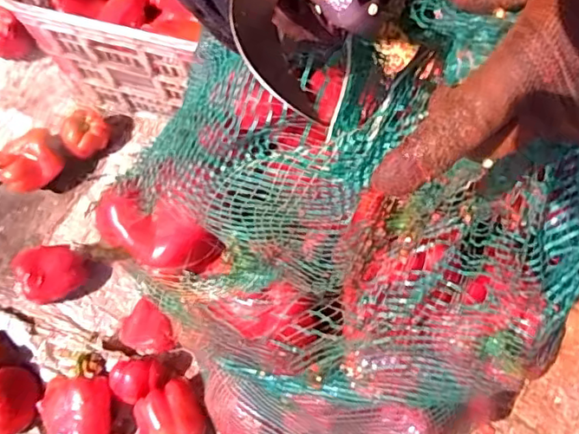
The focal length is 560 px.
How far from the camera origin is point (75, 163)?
1.057 metres

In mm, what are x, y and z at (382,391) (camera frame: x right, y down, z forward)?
(74, 133, 448)

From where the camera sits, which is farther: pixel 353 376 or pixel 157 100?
pixel 157 100

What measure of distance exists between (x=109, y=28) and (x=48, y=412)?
0.582 meters

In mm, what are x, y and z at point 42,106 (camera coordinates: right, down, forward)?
(-478, -223, 1125)

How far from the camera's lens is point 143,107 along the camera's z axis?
1.073 meters

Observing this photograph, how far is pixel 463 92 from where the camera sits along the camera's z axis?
19.7 cm

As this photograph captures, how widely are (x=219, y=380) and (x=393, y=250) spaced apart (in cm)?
44.9

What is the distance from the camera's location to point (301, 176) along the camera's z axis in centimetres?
30.5

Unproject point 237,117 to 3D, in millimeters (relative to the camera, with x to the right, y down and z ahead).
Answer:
(-29, -58, 319)

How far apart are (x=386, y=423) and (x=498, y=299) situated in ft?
1.070

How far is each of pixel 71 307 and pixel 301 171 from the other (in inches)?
31.79

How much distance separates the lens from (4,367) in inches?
36.83

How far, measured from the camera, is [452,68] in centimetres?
23.8

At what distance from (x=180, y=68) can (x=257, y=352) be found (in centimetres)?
59.1

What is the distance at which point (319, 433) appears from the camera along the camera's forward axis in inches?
26.20

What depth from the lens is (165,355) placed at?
0.953m

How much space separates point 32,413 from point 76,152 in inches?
17.09

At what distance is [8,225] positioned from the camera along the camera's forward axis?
105.8 cm
